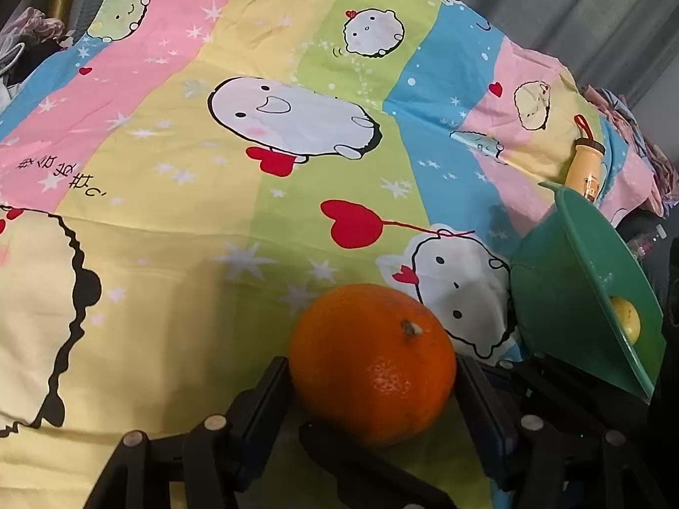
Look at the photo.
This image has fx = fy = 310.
Query: For a two-finger grasp, how wide is the orange? Roughly is fine. Answer in a sentence.
Result: For the orange, the width is 2 in.
Query: Which is the far one, the green plastic bowl or the orange? Answer in a sentence.
Result: As for the green plastic bowl and the orange, the farther away is the green plastic bowl.
Query: How far are the orange at 371,360 and the yellow-green fruit at 625,311 from each other? Roughly is fine. Answer in a sentence.
Result: A string stretched from the orange at 371,360 to the yellow-green fruit at 625,311 would measure 11 in.
